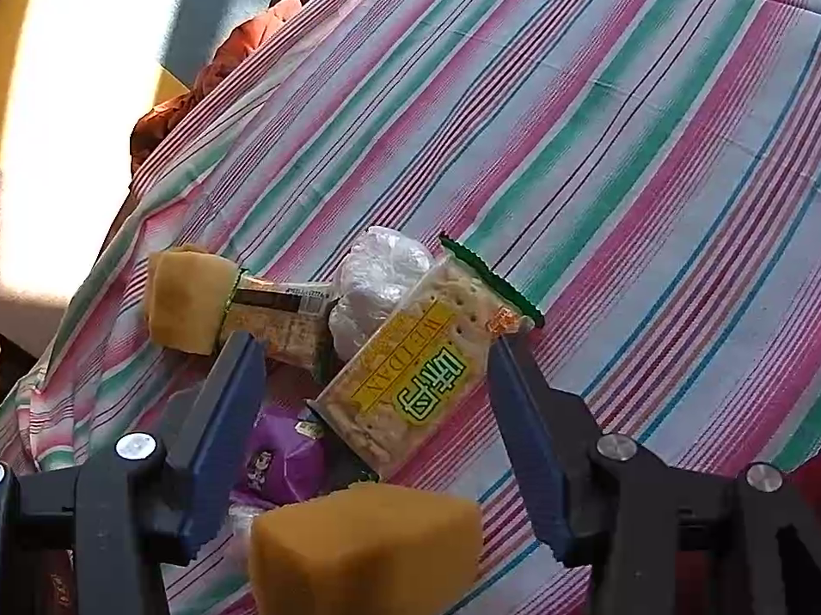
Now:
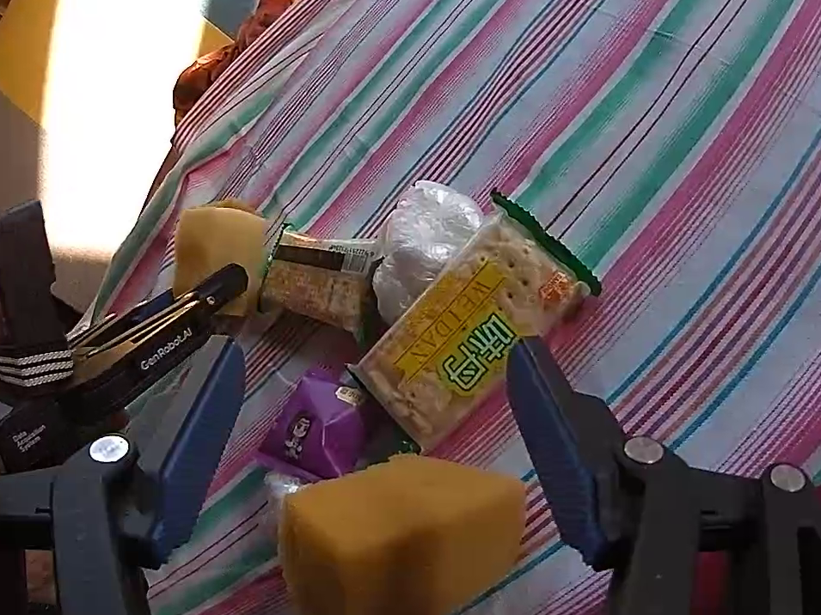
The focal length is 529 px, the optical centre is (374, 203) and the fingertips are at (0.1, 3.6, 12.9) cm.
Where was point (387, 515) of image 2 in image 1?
[354, 533]
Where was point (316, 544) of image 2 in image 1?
[288, 563]
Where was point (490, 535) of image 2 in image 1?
[451, 553]
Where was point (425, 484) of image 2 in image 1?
[387, 505]
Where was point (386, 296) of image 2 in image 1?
[341, 335]
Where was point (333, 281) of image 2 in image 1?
[290, 322]
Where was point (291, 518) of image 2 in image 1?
[261, 541]
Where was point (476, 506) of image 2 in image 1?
[437, 525]
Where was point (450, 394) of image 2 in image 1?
[405, 424]
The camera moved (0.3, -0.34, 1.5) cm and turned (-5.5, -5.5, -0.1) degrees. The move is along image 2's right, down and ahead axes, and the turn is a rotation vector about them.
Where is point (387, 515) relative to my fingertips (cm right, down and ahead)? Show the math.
In image 1: (354, 533)
Lens distortion: too large to triangulate
Estimated depth: about 13.7 cm
Right of the camera: about 0.4 cm
Down from the camera: about 9.2 cm
From the fingertips = (right, down, depth) - fingertips = (0.4, 9.2, 13.7) - (0.1, 3.6, 12.9) = (0.3, 5.6, 0.8) cm
Between the fingers? no
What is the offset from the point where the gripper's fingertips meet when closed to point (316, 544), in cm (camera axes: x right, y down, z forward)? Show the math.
In image 1: (288, 563)
Lens distortion: too large to triangulate
Estimated depth: about 12.9 cm
Right of the camera: about -1.7 cm
Down from the camera: about 9.9 cm
From the fingertips = (right, down, depth) - fingertips = (-1.7, 9.9, 12.9) - (0.1, 3.6, 12.9) = (-1.8, 6.3, 0.0) cm
Between the fingers? no
